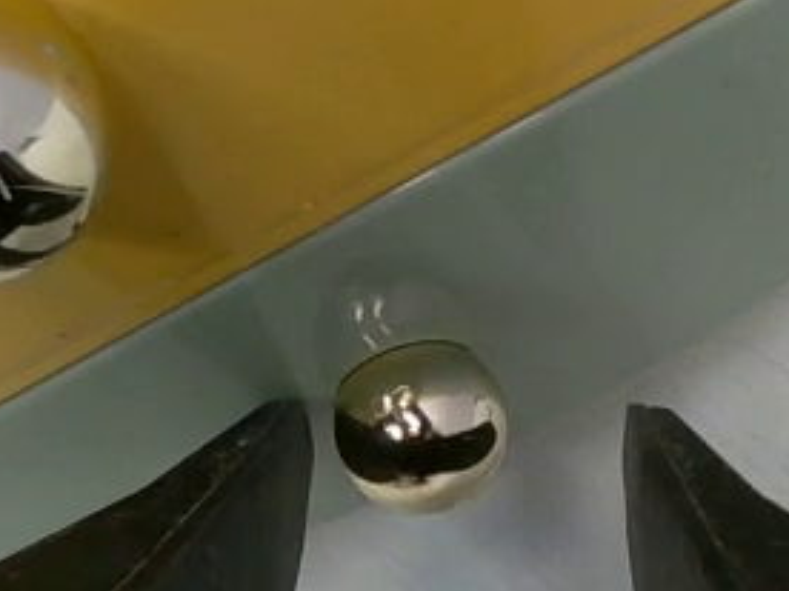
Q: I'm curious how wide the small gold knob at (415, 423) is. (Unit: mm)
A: 21 mm
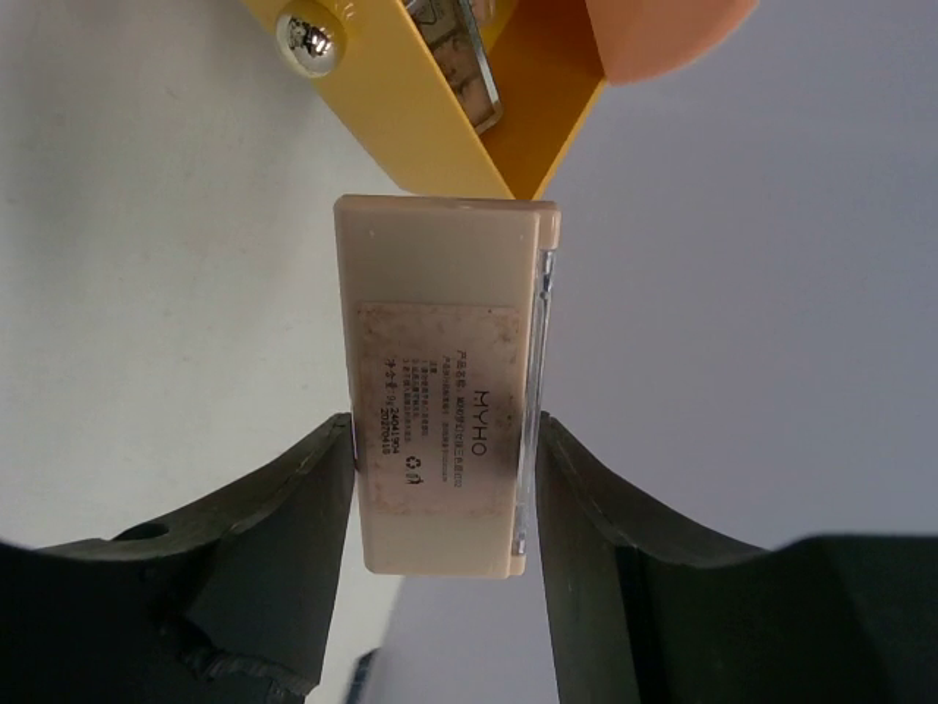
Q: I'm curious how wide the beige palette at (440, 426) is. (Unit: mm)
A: 43 mm
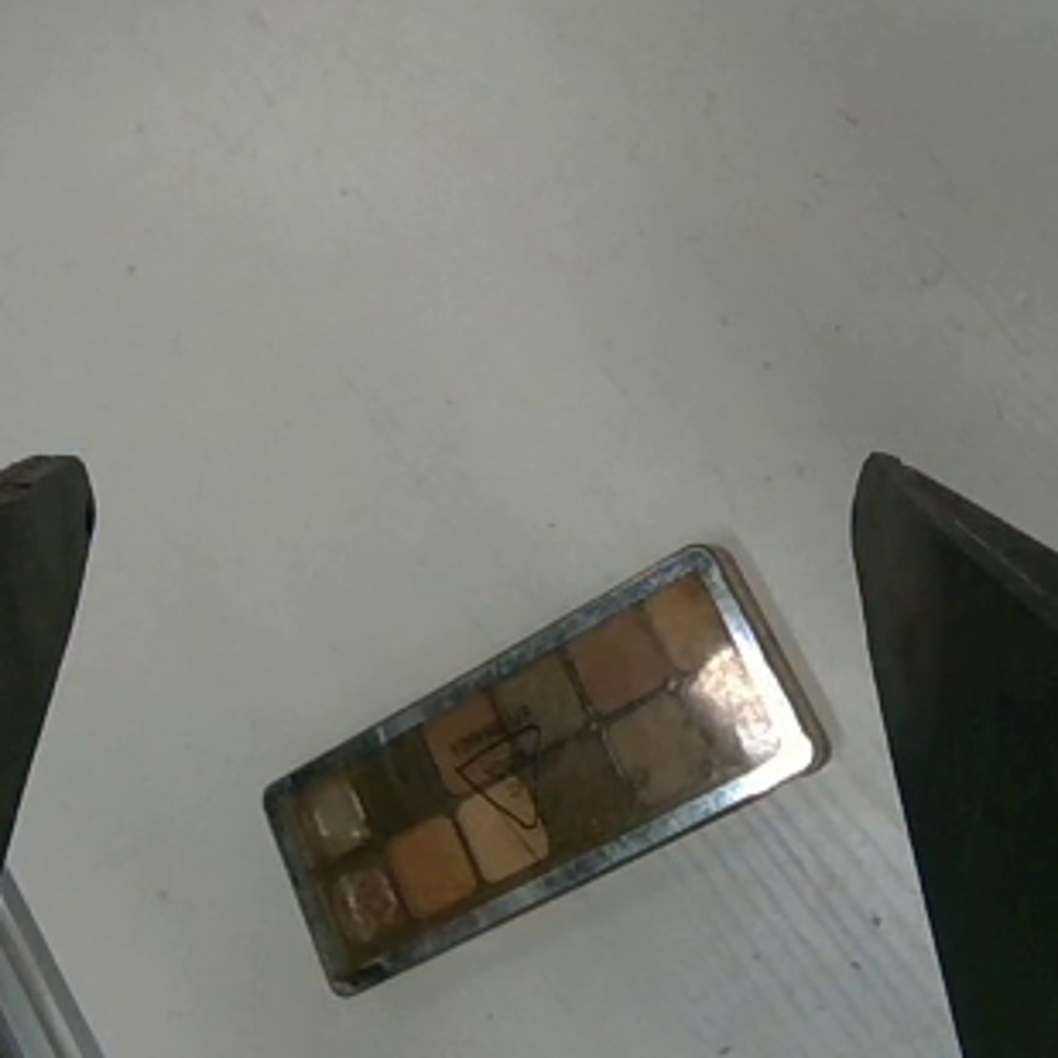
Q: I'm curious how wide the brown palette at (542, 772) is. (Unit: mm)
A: 52 mm
